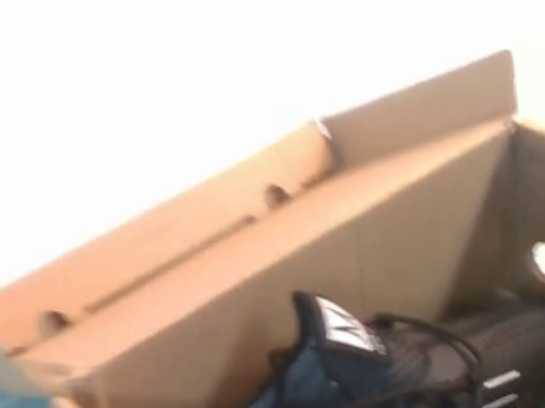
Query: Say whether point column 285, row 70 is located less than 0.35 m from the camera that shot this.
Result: no
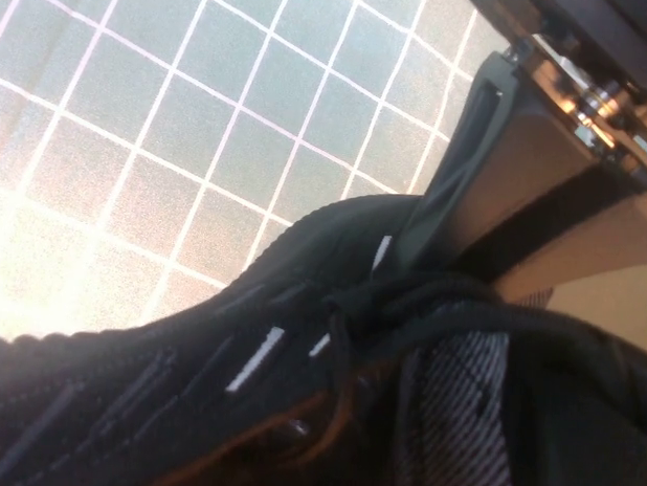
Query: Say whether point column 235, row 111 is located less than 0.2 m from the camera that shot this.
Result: no
